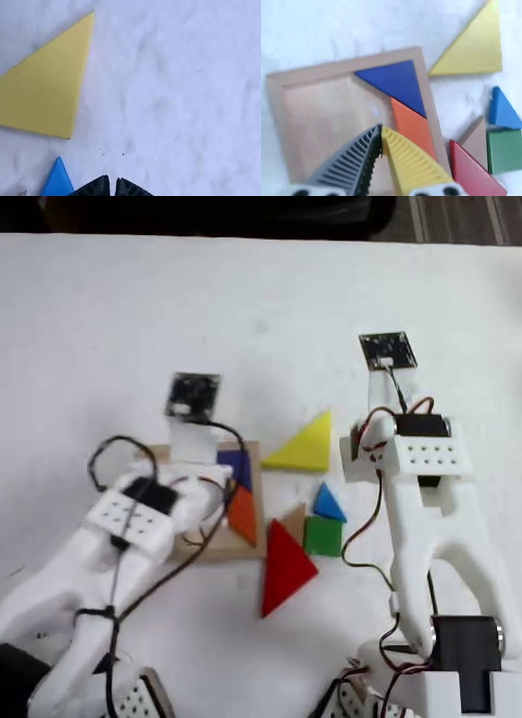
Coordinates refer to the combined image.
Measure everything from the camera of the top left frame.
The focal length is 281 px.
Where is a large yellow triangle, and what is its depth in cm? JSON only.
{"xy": [33, 94], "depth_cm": 15.5}
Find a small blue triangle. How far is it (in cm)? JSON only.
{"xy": [59, 182], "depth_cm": 16.6}
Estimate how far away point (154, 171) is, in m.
0.17
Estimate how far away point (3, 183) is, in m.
0.17
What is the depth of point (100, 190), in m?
0.12
